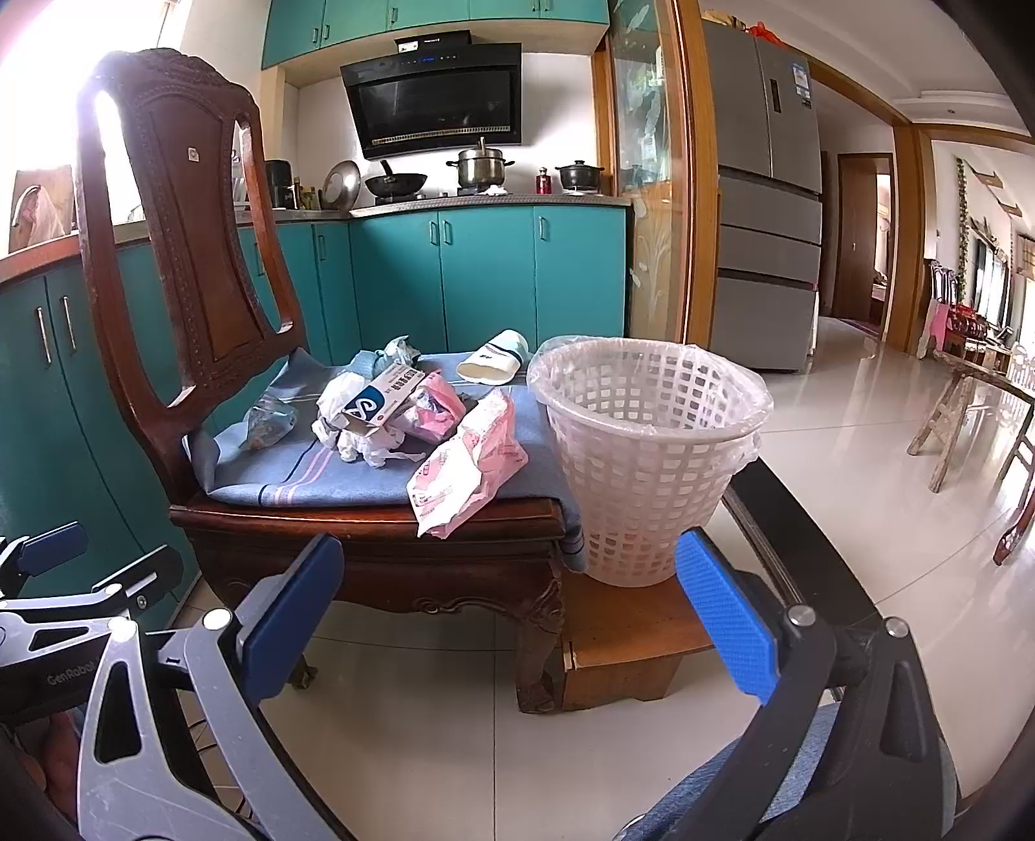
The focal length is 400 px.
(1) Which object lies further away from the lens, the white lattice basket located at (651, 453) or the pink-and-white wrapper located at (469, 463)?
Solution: Ranking the white lattice basket located at (651, 453) and the pink-and-white wrapper located at (469, 463) by depth, the farther comes out as the white lattice basket.
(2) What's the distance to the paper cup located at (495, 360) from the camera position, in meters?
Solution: Looking through the camera, the paper cup located at (495, 360) is about 0.527 m away.
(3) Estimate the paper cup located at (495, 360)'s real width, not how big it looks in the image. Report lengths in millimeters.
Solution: For the paper cup located at (495, 360), the width is 96 mm.
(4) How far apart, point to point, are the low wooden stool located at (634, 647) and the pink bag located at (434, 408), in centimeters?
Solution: The straight-line distance between the low wooden stool located at (634, 647) and the pink bag located at (434, 408) is 35.1 cm.
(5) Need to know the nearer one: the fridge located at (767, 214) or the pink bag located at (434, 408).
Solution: Comparing how far the fridge located at (767, 214) and the pink bag located at (434, 408) are from the camera, the nearer is the pink bag.
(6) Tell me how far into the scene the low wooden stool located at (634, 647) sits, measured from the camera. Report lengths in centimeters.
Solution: The distance from the camera to the low wooden stool located at (634, 647) is 39.3 cm.
